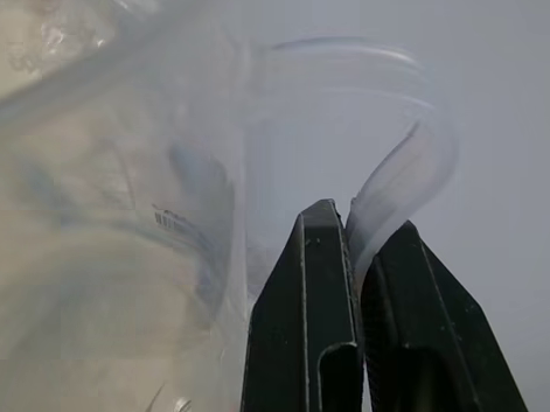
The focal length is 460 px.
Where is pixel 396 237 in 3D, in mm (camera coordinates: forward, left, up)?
(76, -20, -5)

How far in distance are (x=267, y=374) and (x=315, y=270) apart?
0.017 meters

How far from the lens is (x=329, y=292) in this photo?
0.066 m

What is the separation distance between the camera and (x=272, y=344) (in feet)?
0.204

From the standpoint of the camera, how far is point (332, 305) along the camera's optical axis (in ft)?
0.212

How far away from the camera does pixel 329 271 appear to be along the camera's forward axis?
0.069 metres

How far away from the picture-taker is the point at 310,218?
7.9cm

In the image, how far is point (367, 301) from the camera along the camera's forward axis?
0.074 m

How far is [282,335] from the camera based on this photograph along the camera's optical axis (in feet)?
0.206

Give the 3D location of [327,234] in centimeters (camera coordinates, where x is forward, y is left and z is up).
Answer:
(7.5, -0.9, -0.5)

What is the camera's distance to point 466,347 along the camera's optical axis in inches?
2.43

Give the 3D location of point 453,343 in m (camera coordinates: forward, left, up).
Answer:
(0.062, -0.024, -0.018)

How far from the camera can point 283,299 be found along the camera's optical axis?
0.067 m
